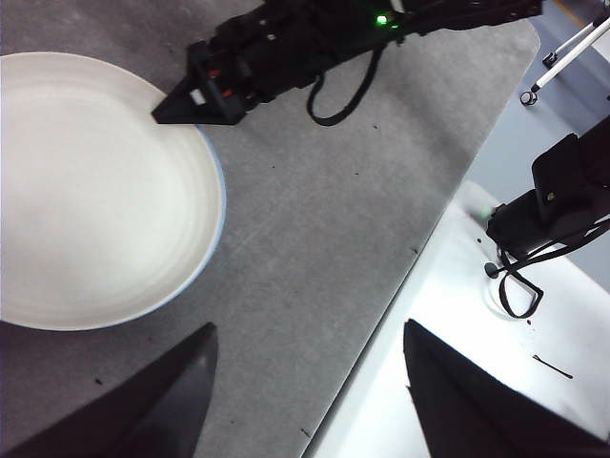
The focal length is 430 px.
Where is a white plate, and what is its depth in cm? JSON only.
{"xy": [86, 190], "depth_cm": 32.0}
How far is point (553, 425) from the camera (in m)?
0.07
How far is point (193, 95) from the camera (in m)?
0.32
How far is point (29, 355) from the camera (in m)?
0.29
